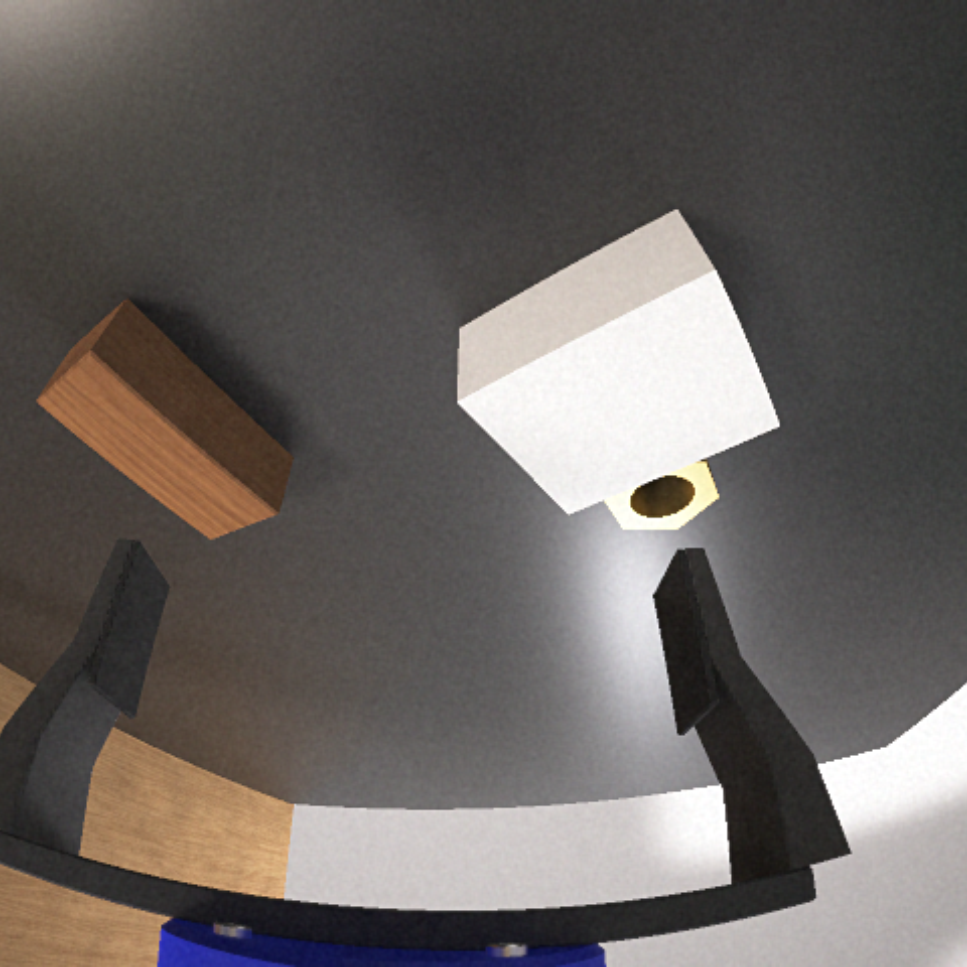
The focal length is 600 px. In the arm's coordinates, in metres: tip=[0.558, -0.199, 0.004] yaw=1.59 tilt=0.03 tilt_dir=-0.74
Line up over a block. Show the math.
Block: pixel (615, 369)
Where the gripper would land: (427, 315)
Offset right in the picture ≈ 0.049 m
Offset up in the picture ≈ 0.008 m (measured in the arm's xy plane; from this camera angle, the point appears below the landing spot)
Picture right, in the arm's axes = (cos(yaw), sin(yaw)) = (cos(1.59), sin(1.59)) = (-0.019, 1.000)
Picture up, in the arm's axes = (-sin(yaw), cos(yaw)) = (-1.000, -0.019)
Move = offset right × picture right + offset up × picture up = 0.049 × (-0.019, 1.000) + 0.008 × (-1.000, -0.019) = (-0.009, 0.049) m
New position = tip + move = (0.558, -0.199) + (-0.009, 0.049) = (0.549, -0.150) m
Distance to move = √((-0.009)² + 0.049²) = 0.050 m
Already lined up (within 0.02 m)? 0.050 ≥ 0.02, so no
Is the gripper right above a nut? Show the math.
Nut: pixel (665, 498)
Where the gripper would land: (427, 315)
Offset right in the picture ≈ 0.089 m
Offset up in the picture ≈ -0.069 m
Picture right, in the arm's axes = (cos(yaw), sin(yaw)) = (cos(1.59), sin(1.59)) = (-0.019, 1.000)
Picture up, in the arm's axes = (-sin(yaw), cos(yaw)) = (-1.000, -0.019)
Move = offset right × picture right + offset up × picture up = 0.089 × (-0.019, 1.000) + (-0.069) × (-1.000, -0.019) = (0.067, 0.090) m
New position = tip + move = (0.558, -0.199) + (0.067, 0.090) = (0.625, -0.109) m
Distance to move = √(0.067² + 0.090²) = 0.112 m
Lined up (within 0.02 m)? 0.112 ≥ 0.02, so no
